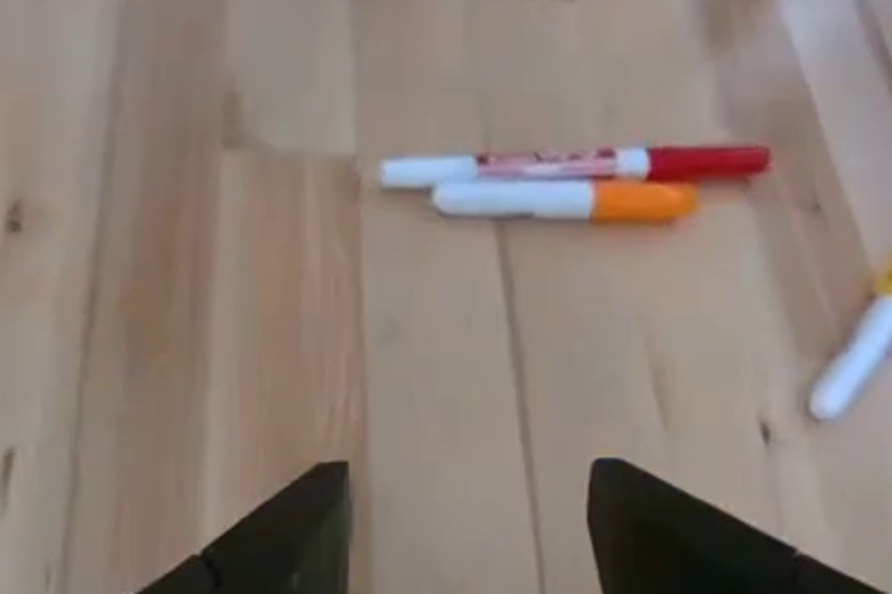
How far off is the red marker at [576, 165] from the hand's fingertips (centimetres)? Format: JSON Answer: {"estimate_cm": 16.4}
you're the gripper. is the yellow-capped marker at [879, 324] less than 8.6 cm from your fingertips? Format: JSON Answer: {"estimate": false}
